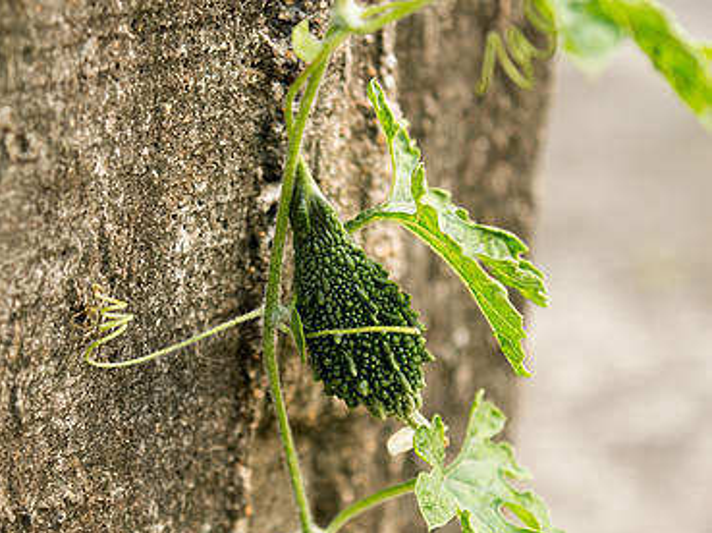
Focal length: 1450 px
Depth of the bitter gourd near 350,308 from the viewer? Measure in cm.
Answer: 33.3 centimeters, roughly.
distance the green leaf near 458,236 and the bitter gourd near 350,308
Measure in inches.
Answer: It comes to 1.2 inches.
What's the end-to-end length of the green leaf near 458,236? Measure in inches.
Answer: Somewhere around 2.9 inches.
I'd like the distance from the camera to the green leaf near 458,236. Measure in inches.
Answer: I'd say 13.1 inches.
